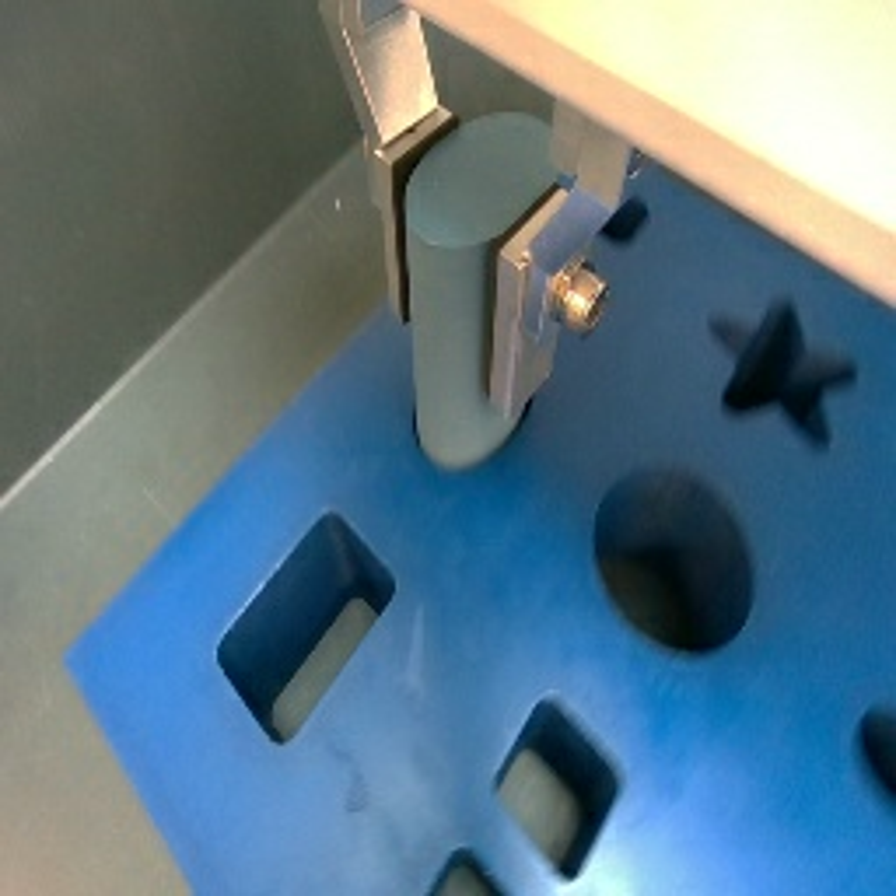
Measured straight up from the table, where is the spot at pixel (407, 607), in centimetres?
4.8 cm.
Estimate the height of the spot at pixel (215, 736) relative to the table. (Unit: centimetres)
4.8 cm.
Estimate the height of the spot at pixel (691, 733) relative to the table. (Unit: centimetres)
4.6 cm.
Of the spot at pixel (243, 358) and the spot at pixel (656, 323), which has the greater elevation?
The spot at pixel (656, 323).
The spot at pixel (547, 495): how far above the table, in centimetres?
4.7 cm.
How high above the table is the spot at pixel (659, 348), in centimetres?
4.7 cm.
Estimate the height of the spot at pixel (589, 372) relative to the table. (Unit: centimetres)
4.7 cm.
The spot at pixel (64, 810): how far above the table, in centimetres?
0.0 cm.
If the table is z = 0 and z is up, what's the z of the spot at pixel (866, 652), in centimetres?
4.6 cm.
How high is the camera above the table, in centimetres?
18.5 cm.
